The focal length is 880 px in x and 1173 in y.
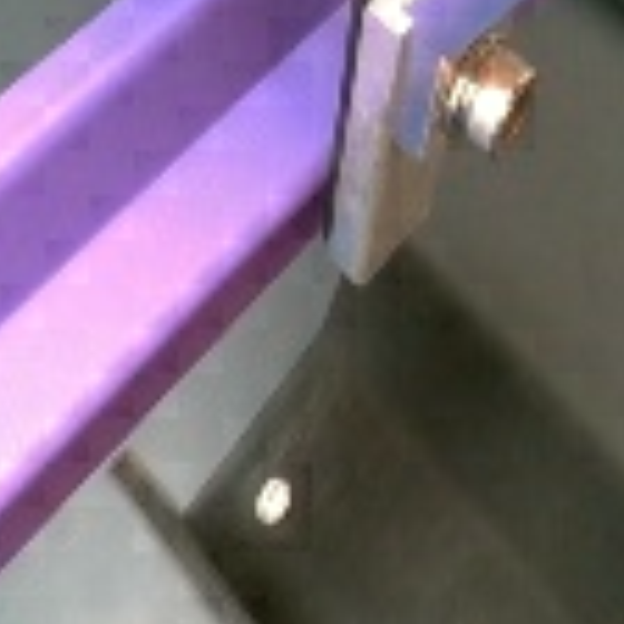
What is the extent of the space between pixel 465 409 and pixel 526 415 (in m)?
0.021

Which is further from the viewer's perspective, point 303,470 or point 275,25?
point 303,470

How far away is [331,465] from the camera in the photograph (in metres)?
0.302

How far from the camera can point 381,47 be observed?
119mm

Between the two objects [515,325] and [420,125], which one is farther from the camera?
[515,325]

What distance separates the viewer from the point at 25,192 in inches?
4.90

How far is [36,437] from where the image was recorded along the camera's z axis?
0.113m

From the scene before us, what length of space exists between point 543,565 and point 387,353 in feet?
0.229

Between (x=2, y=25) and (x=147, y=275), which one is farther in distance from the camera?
(x=2, y=25)

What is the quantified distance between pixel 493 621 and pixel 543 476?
0.126 ft

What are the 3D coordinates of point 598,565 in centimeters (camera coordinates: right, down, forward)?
(8.4, 5.6, 27.1)

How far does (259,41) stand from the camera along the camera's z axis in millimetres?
159

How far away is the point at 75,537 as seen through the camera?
310 millimetres

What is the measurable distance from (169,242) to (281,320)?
19.4cm

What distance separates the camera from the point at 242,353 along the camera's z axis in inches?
12.72

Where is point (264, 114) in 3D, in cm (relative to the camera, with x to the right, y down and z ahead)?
(-0.8, -2.6, 15.3)

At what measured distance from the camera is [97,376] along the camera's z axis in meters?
0.118

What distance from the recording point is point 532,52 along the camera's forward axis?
0.347 meters

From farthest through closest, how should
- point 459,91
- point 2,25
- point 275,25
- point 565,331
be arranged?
1. point 2,25
2. point 565,331
3. point 275,25
4. point 459,91

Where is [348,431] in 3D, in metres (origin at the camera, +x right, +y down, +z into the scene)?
(0.012, 0.031, 0.305)

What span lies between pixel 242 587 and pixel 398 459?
2.42 inches

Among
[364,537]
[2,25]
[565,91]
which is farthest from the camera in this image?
[2,25]

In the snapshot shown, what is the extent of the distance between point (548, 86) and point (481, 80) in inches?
9.42
